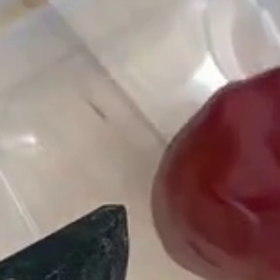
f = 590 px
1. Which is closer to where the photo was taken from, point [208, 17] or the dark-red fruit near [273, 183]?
The dark-red fruit near [273, 183].
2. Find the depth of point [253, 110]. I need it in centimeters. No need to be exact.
15 cm.
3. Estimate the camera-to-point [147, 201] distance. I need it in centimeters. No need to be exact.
23 cm.
